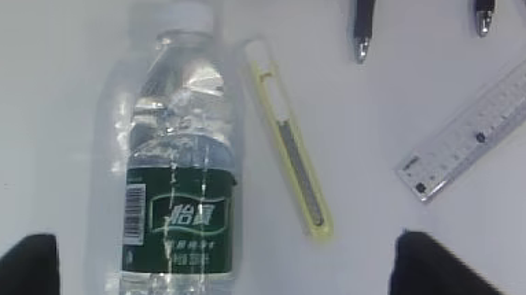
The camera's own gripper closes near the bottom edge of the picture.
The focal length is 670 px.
forward distance from fingertips along the approach axis to the ruler at column 434, row 163 (metres)	0.282
the bottle at column 177, row 250 offset left or right of the jaws (metres)	0.022 left
left/right shift for the ruler at column 434, row 163 (metres)	0.134 right
camera range to the bottle at column 177, row 250 (metres)	0.342
